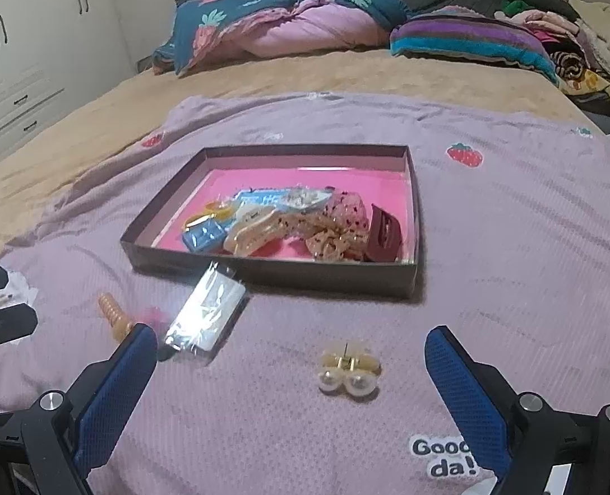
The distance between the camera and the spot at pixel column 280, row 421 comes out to 8.6 inches.
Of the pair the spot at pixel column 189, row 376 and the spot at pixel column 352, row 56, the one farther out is the spot at pixel column 352, row 56.
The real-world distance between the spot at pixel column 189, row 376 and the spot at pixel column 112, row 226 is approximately 10.9 inches.
